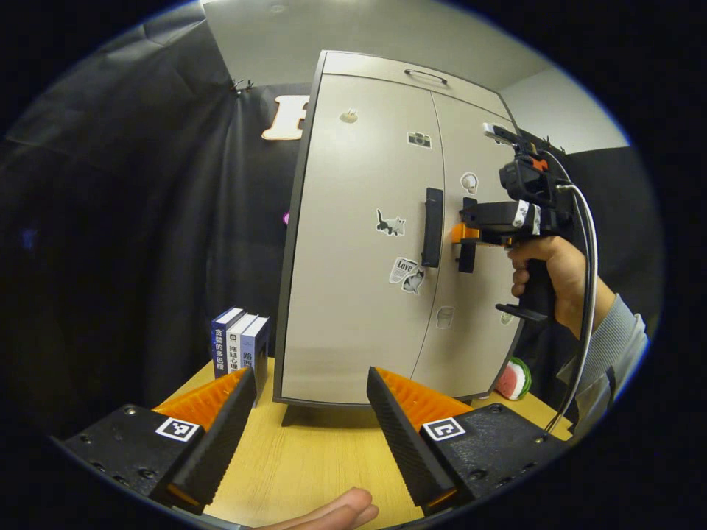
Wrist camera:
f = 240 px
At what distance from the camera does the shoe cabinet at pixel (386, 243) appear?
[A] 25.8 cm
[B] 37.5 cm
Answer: [B]
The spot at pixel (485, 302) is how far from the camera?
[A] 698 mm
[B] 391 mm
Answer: [B]
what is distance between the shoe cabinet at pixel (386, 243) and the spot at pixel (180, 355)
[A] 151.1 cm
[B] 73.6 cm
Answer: [B]
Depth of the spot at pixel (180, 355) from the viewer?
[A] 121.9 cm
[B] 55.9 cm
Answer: [B]
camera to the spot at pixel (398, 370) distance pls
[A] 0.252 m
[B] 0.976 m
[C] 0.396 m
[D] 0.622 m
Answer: [C]
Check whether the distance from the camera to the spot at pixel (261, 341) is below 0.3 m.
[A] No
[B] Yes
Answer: [A]
